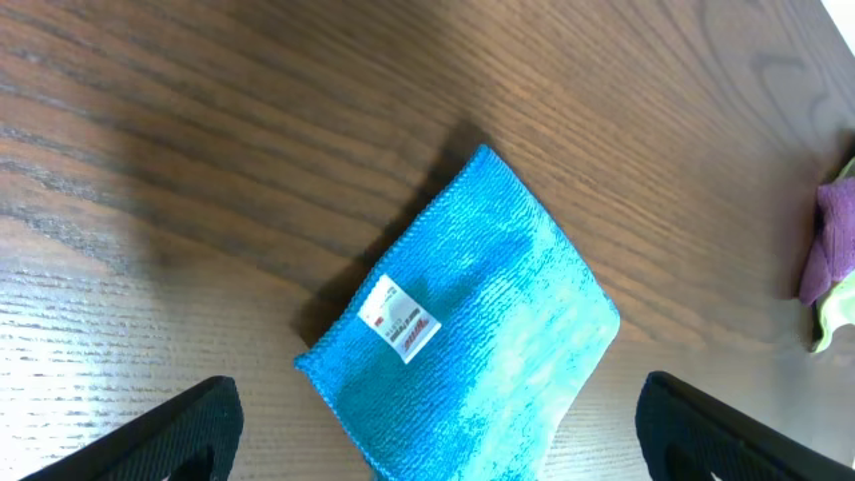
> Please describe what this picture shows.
The picture shows a blue cloth with a white label lying on a brown wood-grain surface between two black gripper fingers, with a purple and light green item partly visible at the right edge.
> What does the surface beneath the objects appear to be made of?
The surface appears to be made of wood or a wood-like material.
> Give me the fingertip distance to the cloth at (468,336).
8.1 cm.
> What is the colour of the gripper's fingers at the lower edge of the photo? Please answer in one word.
Black
